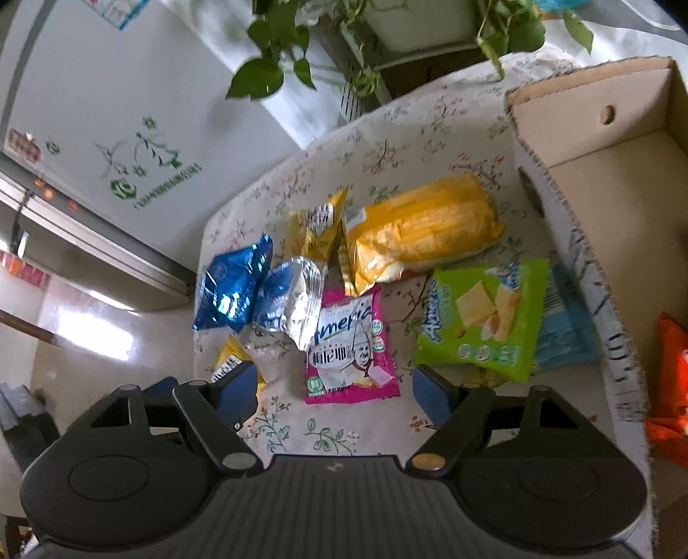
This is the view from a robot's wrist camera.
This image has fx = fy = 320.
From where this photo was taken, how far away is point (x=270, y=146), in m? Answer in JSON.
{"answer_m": 0.377}
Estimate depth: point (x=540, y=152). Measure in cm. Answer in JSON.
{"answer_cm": 17.9}
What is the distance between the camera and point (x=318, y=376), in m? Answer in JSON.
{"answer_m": 0.227}
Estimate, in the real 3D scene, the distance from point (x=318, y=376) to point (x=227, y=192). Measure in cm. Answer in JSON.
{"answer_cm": 36.6}
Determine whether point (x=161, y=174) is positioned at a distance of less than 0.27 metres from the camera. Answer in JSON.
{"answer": false}
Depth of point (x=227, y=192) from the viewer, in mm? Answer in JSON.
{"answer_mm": 472}
